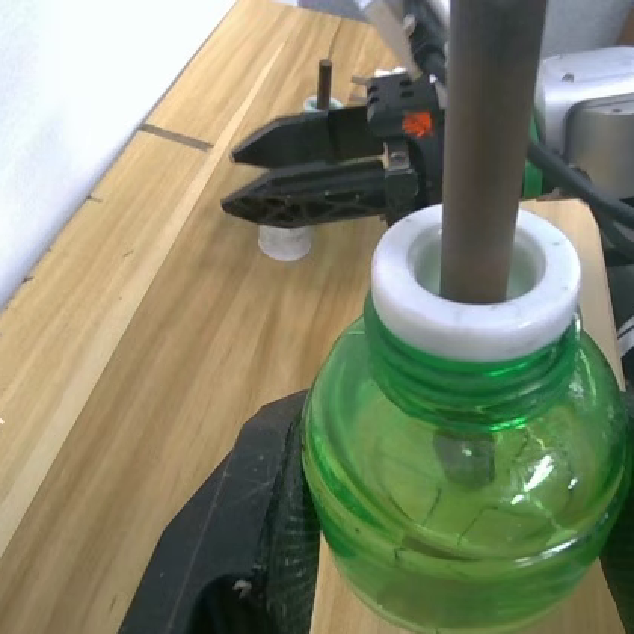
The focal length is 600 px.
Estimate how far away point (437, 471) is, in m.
0.067
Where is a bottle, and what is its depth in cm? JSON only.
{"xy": [467, 438], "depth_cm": 6.6}
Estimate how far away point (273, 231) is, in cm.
29.7
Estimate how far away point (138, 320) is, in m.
0.270
